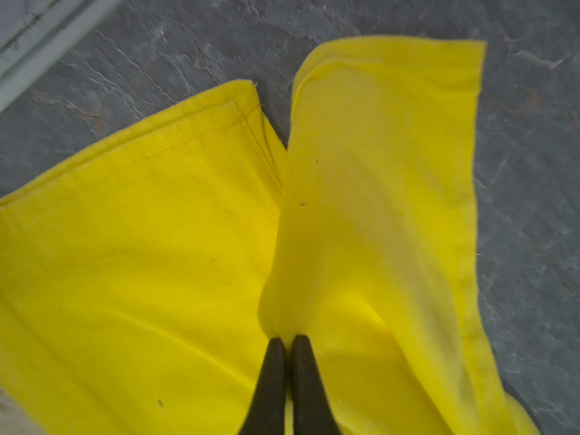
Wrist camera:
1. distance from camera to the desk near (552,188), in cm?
Close to 20.1 centimetres.
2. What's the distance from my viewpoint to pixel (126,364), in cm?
16.1 centimetres or so.
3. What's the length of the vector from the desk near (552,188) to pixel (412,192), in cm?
~12.5 centimetres
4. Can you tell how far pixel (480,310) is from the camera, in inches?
It's about 8.0 inches away.
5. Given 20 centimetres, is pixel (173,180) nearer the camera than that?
yes
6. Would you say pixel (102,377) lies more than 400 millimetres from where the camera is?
no
